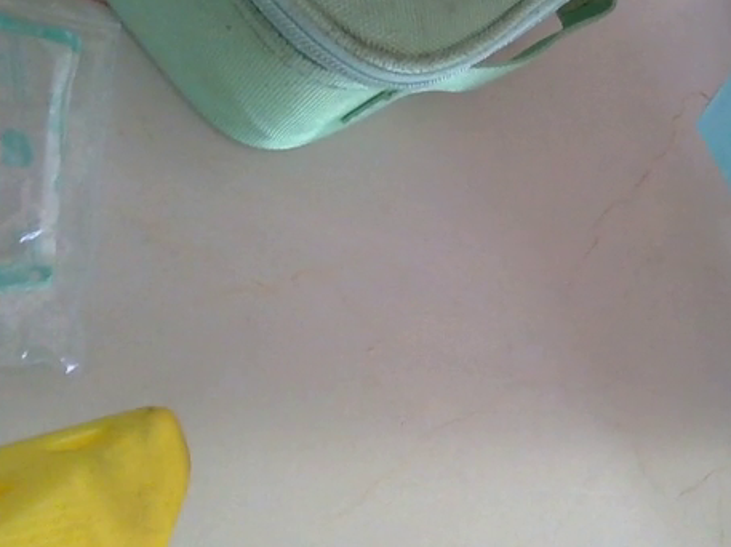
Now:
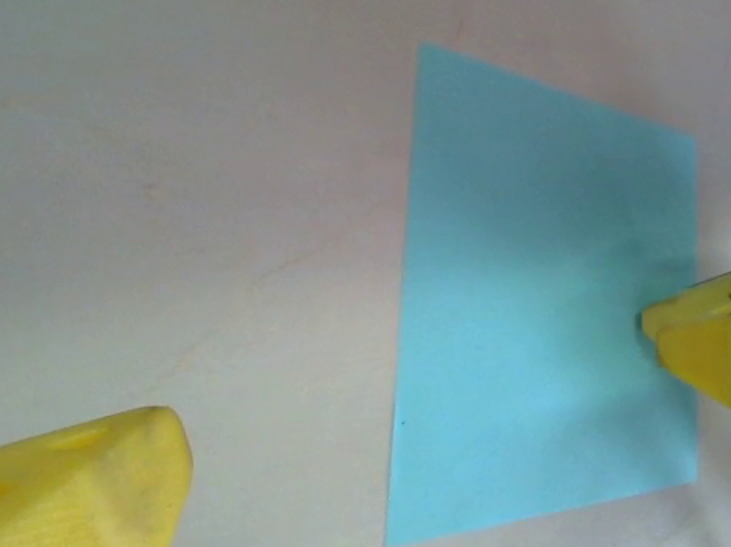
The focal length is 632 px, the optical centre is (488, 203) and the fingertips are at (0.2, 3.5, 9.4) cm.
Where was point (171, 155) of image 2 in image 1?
[388, 326]
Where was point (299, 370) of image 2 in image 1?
[445, 514]
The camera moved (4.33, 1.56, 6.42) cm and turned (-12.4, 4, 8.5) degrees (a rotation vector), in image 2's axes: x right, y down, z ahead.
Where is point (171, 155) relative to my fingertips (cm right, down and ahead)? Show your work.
In image 1: (388, 326)
Lens distortion: small
Corrected for the turn = (388, 326) rotated by (12.4, -4, -8.5) degrees = (354, 205)
Parallax in x = 354 − 171 = 183 px
Pixels from centre = 354 − 488 = -134 px
Depth = (focal length × move right − pixels from centre × move ahead) ÷ parallax = (632 × 4.33 − (-134) × 6.42) ÷ 183 = (2736.56 − (-860.28)) ÷ 183 = 3596.84 ÷ 183 = 19.7 cm
Right of the camera = (x − centre x) × depth ÷ focal length = (171 − 488) × 19.7 ÷ 632 = -9.9 cm
Down from the camera = (y − centre y) × depth ÷ focal length = (155 − 203) × 19.7 ÷ 632 = -1.5 cm
Offset = (right, down, depth) − fingertips = (-9.9, -1.5, 19.7) − (0.2, 3.5, 9.4) = (-10.1, -5.0, 10.3) cm
Would closing now pinch that exact spot? no
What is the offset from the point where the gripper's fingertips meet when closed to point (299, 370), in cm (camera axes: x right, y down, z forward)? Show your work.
In image 1: (445, 514)
Lens distortion: small
Corrected for the turn = (445, 514) rotated by (12.4, -4, -8.5) degrees = (439, 365)
Parallax in x = 439 − 299 = 140 px
Pixels from centre = 439 − 488 = -49 px
Depth = (focal length × move right − pixels from centre × move ahead) ÷ parallax = (632 × 4.33 − (-49) × 6.42) ÷ 140 = (2736.56 − (-314.58)) ÷ 140 = 3051.14 ÷ 140 = 21.8 cm
Right of the camera = (x − centre x) × depth ÷ focal length = (299 − 488) × 21.8 ÷ 632 = -6.5 cm
Down from the camera = (y − centre y) × depth ÷ focal length = (370 − 203) × 21.8 ÷ 632 = 5.8 cm
Offset = (right, down, depth) − fingertips = (-6.5, 5.8, 21.8) − (0.2, 3.5, 9.4) = (-6.7, 2.3, 12.4) cm
Would closing now pinch that exact spot? no
